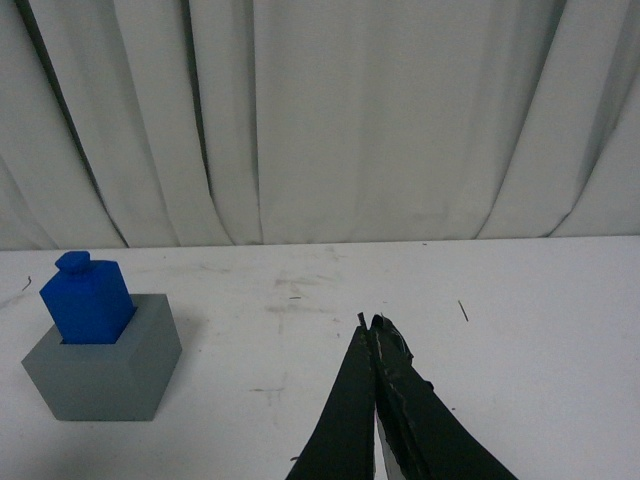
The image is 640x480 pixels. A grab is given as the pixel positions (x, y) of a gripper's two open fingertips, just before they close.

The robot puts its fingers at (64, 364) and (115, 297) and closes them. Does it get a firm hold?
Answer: No

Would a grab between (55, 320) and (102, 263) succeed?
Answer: Yes

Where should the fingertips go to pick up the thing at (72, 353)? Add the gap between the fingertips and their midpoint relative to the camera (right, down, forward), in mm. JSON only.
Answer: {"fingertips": [[27, 304], [133, 268]], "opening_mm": 82, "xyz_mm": [-200, 34, 335]}

